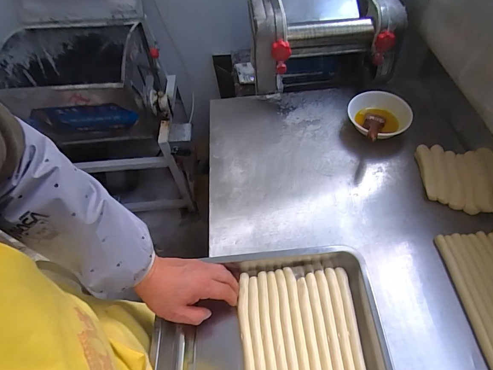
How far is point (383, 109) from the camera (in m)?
0.73
